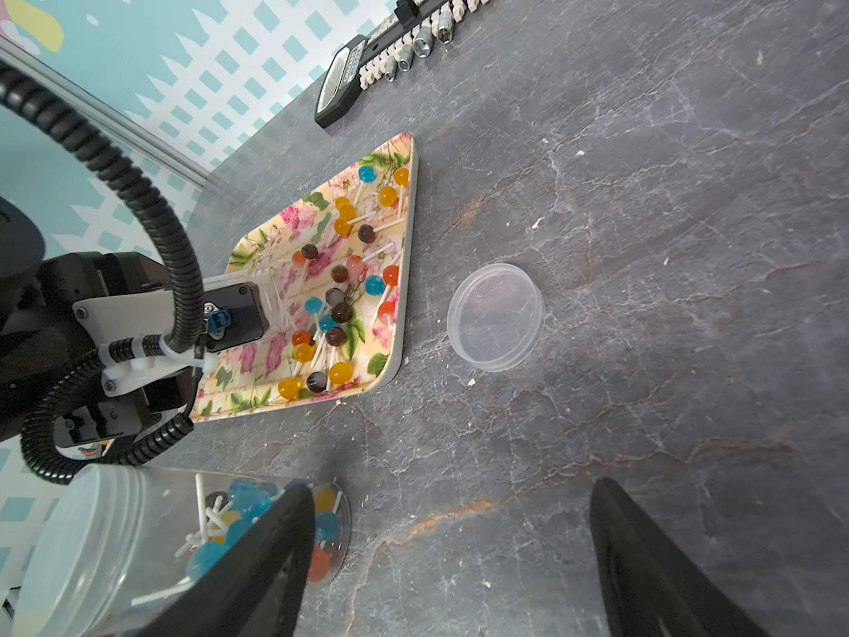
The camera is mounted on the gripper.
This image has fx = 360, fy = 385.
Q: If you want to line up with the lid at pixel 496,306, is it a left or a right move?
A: Right.
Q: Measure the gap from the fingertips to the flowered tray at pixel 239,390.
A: 31.1 centimetres.
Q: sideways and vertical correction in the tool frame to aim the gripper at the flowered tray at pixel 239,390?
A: Left by 19.9 centimetres / down by 12.6 centimetres.
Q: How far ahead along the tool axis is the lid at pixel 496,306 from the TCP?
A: 11.7 centimetres.
